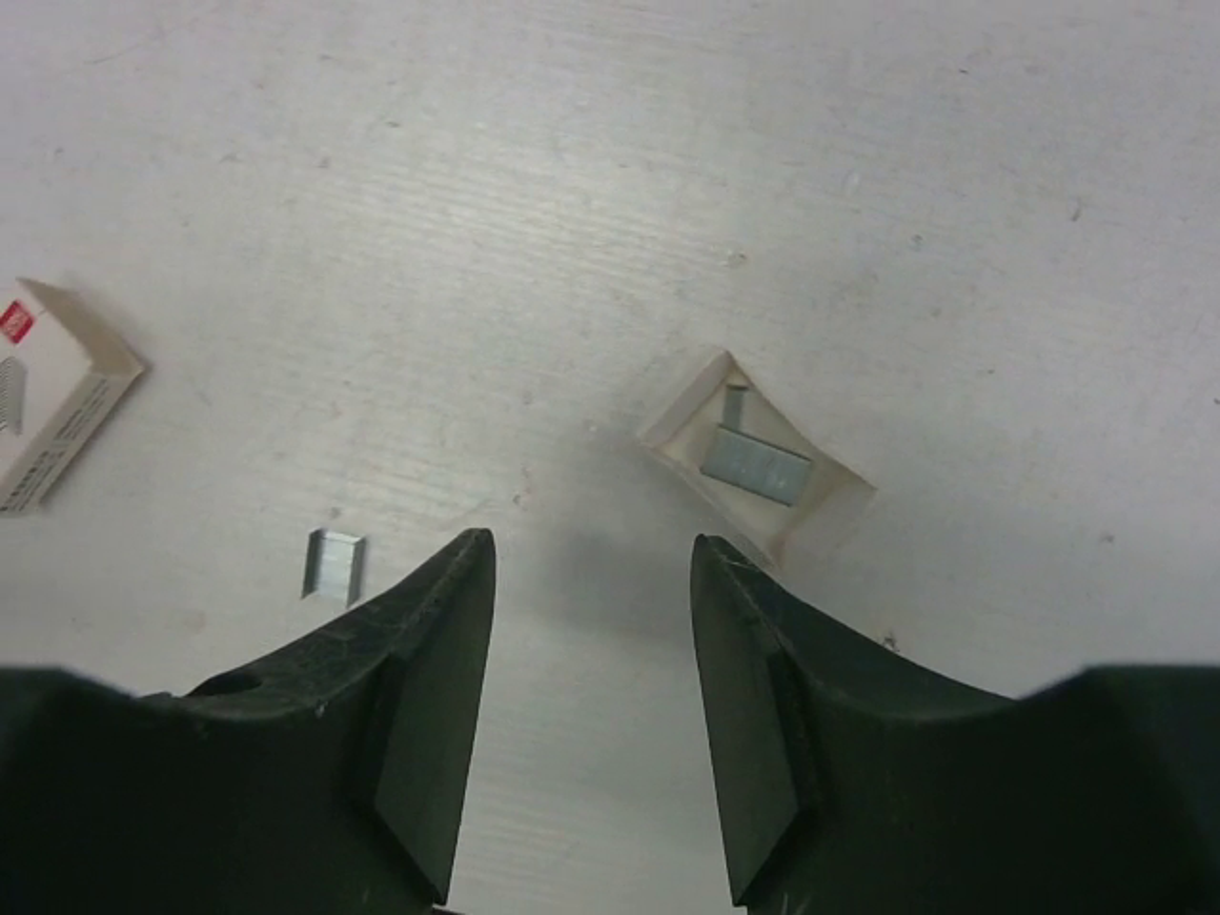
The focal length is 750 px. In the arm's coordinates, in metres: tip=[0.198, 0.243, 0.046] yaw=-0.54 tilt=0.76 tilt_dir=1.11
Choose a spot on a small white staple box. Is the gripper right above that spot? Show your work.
Small white staple box: pixel (65, 366)
Spot straight below the gripper: (606, 509)
Gap right in the image ≈ -0.129 m
Gap up in the image ≈ 0.036 m
Image right, in the arm's axes = (cos(yaw), sin(yaw)) = (cos(-0.54), sin(-0.54)) = (0.858, -0.514)
Image up, in the arm's axes = (-sin(yaw), cos(yaw)) = (0.514, 0.858)
Move = gap right × image right + gap up × image up = -0.129 × (0.858, -0.514) + 0.036 × (0.514, 0.858) = (-0.092, 0.097) m
Target = tip + move = (0.198, 0.243) + (-0.092, 0.097) = (0.106, 0.340) m
Length of the move = √((-0.092)² + 0.097²) = 0.134 m
Lined up (within 0.02 m)? 0.134 ≥ 0.02, so no
